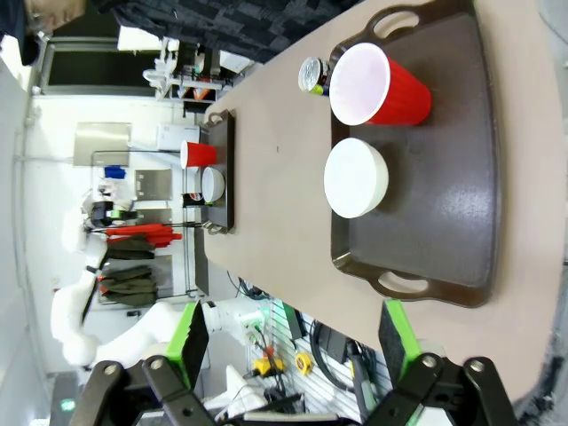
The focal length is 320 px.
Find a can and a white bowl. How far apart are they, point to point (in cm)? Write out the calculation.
Can: at (314, 70), depth ≈ 47.2 cm
White bowl: at (356, 175), depth ≈ 43.2 cm
Difference in the image plane ≈ 18.2 cm
Depth difference = 47.2 − 43.2 = 4.0 cm
Straight-line distance = √(difference in the image plane² + depth difference²) = √(18.2² + 4.0²) = 18.6 cm
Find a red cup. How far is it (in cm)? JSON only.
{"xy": [374, 90], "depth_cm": 34.5}
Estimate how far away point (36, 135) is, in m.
3.37
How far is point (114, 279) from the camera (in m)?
3.82
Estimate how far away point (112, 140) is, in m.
3.98
